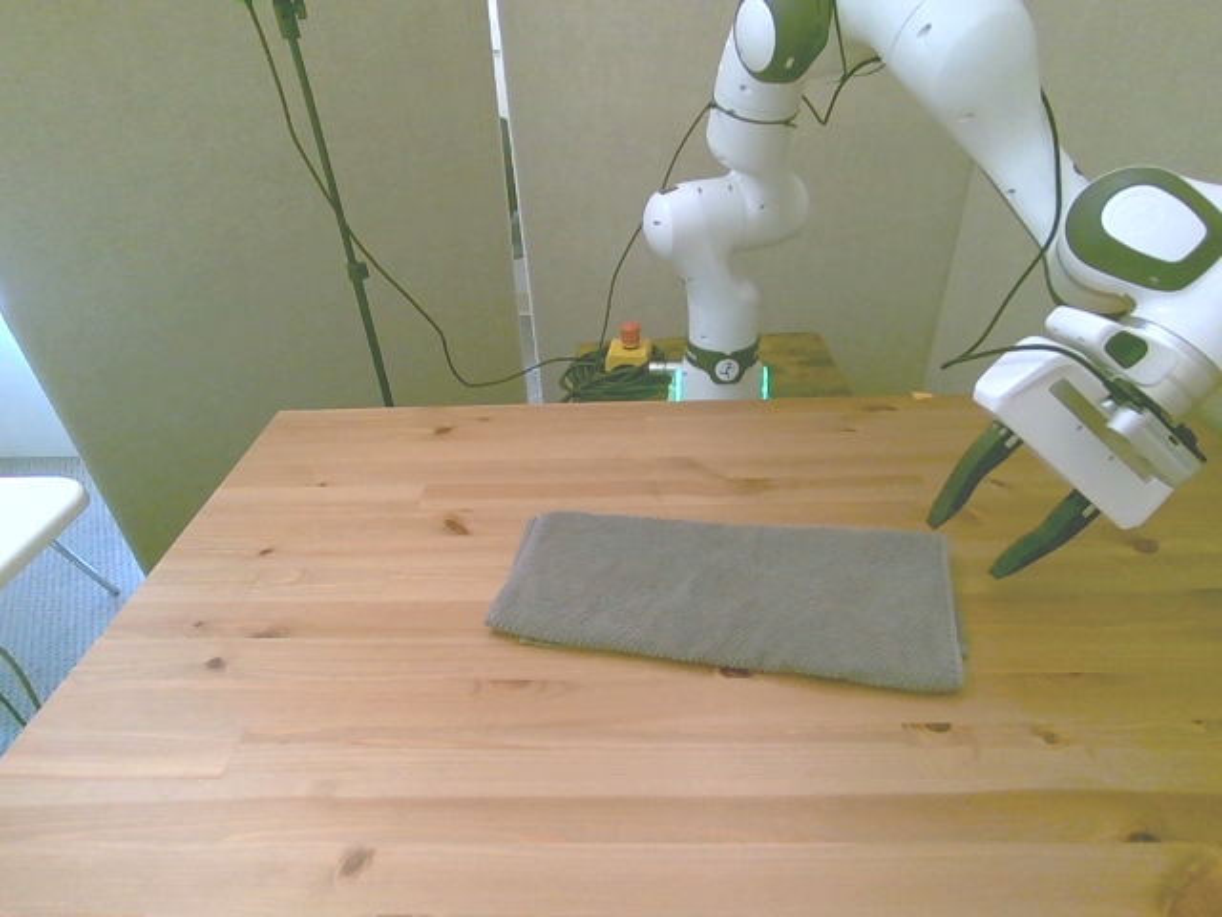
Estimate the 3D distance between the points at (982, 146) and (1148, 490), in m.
0.35
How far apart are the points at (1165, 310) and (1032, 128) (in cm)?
23.6
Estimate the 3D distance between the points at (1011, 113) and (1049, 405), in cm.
29.2
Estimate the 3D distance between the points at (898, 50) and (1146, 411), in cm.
38.4
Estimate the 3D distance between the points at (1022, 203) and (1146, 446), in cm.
26.3
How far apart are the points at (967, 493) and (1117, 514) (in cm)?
13.5
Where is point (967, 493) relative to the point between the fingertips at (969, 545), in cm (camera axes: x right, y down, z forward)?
-1.7, -4.7, -3.3
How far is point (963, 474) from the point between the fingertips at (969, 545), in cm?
7.0
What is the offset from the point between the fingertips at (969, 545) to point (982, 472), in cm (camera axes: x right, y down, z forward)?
-0.8, -6.4, -4.0
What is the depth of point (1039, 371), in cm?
57.4
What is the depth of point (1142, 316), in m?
0.59
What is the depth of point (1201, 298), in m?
0.56
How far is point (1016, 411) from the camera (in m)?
0.59
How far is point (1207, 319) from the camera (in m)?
0.56
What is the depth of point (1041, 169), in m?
0.71
